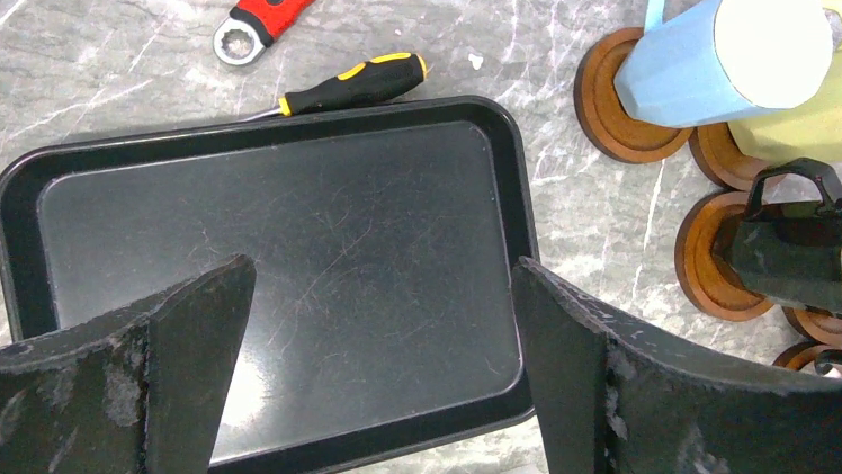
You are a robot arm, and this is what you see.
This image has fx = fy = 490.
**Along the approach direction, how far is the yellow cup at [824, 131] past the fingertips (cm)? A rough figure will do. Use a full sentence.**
Ignoring sideways offset, the yellow cup at [824, 131] is ahead of the fingertips along the approach axis by 17 centimeters.

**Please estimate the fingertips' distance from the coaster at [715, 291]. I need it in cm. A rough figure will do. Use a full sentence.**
Distance from the claw tips to the coaster at [715, 291] is estimated at 37 centimeters.

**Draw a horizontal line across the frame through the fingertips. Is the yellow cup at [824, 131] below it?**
No.

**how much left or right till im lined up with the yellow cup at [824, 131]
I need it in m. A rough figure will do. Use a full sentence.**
Measured left/right from the fingertips, the yellow cup at [824, 131] sits 0.29 meters to the right.

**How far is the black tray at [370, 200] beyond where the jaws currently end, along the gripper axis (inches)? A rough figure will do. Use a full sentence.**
Along where the gripper points, the separation between its tips and the black tray at [370, 200] is 6 inches.

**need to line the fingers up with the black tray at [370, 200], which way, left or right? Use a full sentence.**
Relative to my fingers, the black tray at [370, 200] is on my left.

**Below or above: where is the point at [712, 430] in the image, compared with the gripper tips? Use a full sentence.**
The point at [712, 430] appears below the gripper tips in the image.

